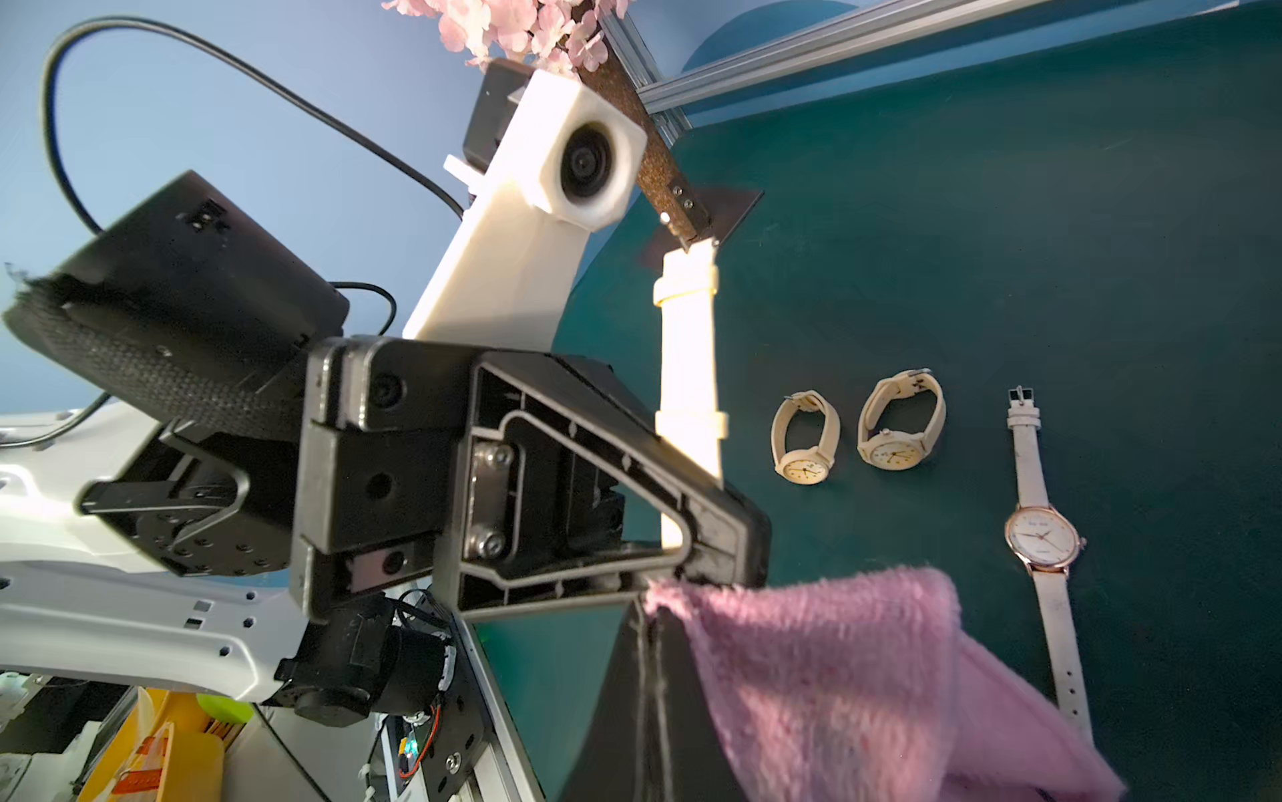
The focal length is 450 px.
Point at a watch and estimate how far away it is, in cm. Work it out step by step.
Pixel: (892, 449)
Endpoints: (882, 468), (922, 369)
Apparent size = √((922 − 882)² + (468 − 369)²) = 107 px
Real size ≈ 7.3 cm
Depth = focal length × real size / apparent size = 450 × 7.3 / 107 = 30.7 cm
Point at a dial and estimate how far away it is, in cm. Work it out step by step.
Pixel: (1039, 530)
Endpoints: (1027, 559), (1058, 513)
Apparent size = √((1058 − 1027)² + (559 − 513)²) = 55 px
Real size ≈ 2.9 cm
Depth = focal length × real size / apparent size = 450 × 2.9 / 55 = 23.7 cm
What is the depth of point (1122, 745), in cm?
19.3
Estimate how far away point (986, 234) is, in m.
0.359
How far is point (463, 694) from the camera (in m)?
0.406
